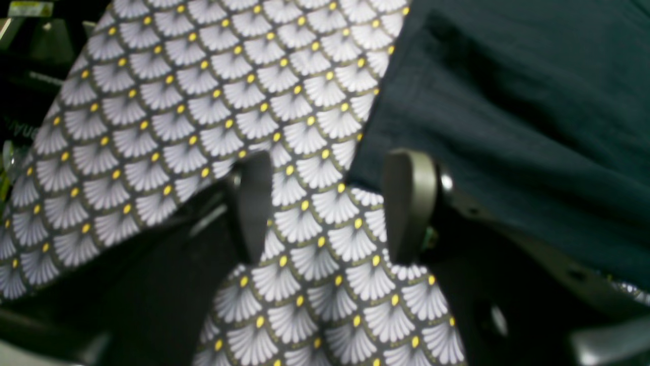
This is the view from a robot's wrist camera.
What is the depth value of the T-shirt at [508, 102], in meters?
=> About 0.20 meters.
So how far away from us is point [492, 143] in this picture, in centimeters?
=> I'd estimate 19 centimeters.
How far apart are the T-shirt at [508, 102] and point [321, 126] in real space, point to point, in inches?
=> 5 inches
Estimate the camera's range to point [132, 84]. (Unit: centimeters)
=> I'd say 21 centimeters.
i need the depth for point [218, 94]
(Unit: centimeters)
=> 21 centimeters or so.
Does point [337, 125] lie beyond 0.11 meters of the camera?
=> yes
